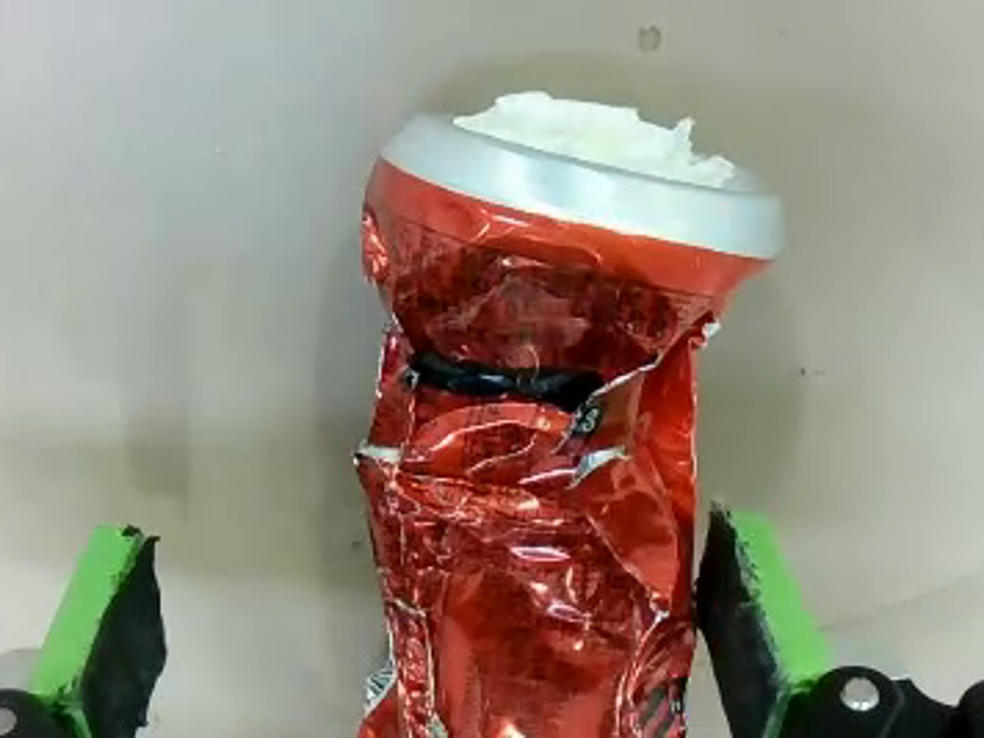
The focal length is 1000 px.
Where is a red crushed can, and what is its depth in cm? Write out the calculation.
Pixel: (534, 504)
Opposite edges: (362, 492), (696, 503)
Size in the image = √((696 - 362)² + (503 - 492)²) = 334 px
True size ≈ 4.4 cm
Distance from the camera = focal length × true size / size in the image = 1000 × 4.4 / 334 = 13.2 cm
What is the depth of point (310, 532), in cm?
16.6
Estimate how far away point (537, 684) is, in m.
0.126
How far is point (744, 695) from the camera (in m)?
0.116
